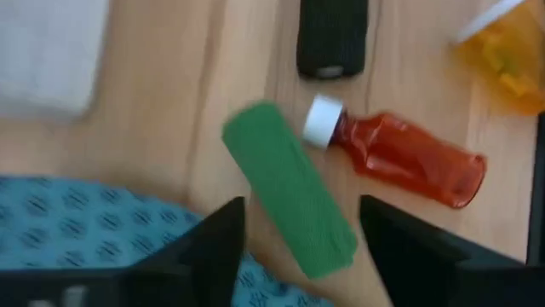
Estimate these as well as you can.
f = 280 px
(1) Is my hand nearer to the red bottle or to the teal cloth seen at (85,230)?
Solution: red bottle
